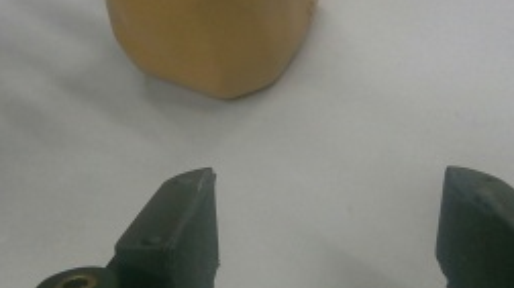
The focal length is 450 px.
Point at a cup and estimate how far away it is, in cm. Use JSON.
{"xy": [215, 21], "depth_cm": 13.9}
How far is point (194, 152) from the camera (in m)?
0.17
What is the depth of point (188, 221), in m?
0.08
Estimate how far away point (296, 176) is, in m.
0.16
